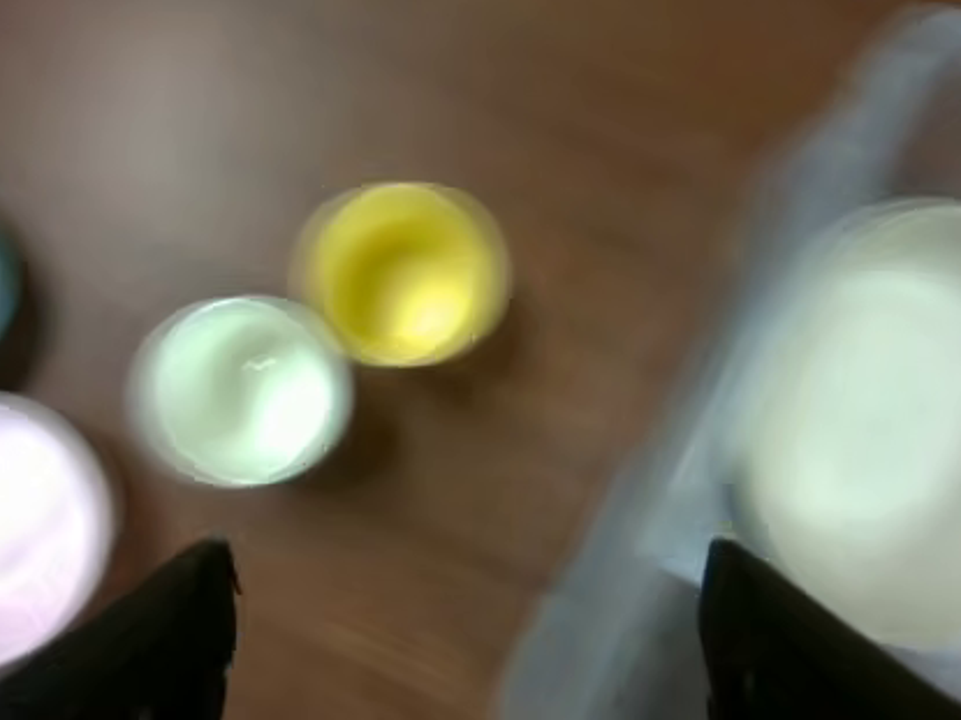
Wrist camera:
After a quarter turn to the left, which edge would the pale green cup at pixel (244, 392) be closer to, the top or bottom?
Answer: bottom
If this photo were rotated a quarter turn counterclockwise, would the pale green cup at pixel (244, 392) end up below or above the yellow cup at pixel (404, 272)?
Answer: below
